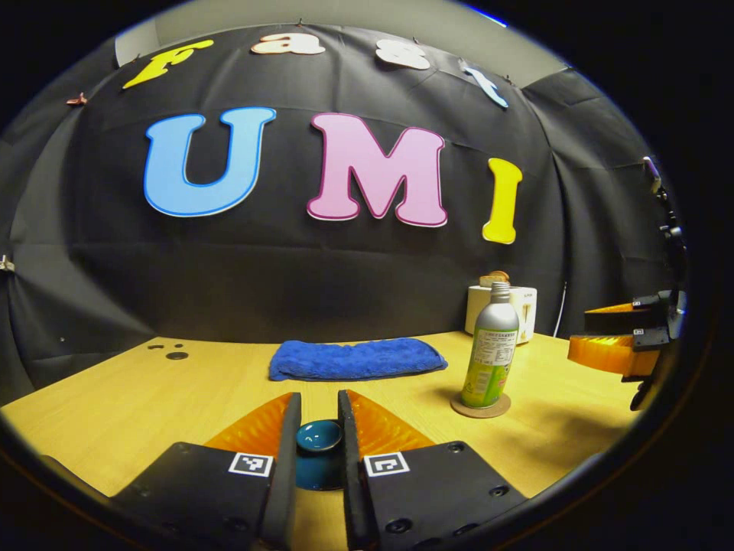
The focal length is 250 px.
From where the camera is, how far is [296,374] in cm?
40.5

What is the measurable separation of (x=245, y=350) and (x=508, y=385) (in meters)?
0.588

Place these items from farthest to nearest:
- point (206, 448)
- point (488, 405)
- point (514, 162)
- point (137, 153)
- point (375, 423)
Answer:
1. point (514, 162)
2. point (137, 153)
3. point (488, 405)
4. point (375, 423)
5. point (206, 448)

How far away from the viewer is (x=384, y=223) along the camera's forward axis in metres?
0.602

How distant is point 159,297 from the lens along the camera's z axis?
451 mm

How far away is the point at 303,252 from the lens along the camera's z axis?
1.812 feet

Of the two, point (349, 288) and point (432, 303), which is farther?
point (432, 303)

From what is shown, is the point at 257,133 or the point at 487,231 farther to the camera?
the point at 487,231

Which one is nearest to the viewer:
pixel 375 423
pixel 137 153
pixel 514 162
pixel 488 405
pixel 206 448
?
pixel 206 448

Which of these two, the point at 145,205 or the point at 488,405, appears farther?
the point at 145,205

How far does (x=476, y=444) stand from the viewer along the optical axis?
0.647ft

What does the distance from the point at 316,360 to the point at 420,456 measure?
0.422 metres

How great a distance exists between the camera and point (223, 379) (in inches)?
14.15

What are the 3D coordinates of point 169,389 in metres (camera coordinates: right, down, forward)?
(-0.311, 0.215, 0.264)

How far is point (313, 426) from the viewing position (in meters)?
0.099

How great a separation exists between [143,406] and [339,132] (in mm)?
734

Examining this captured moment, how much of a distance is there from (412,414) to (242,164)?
24.38 inches

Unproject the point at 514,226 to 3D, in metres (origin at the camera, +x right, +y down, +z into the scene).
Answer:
(0.512, -0.186, 0.723)

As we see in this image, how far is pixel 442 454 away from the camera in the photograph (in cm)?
6.2

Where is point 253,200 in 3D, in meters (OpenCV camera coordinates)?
(-0.244, -0.191, 0.484)

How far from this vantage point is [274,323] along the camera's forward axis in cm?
57.0

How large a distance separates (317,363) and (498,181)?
79.5 cm

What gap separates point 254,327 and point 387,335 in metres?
0.359
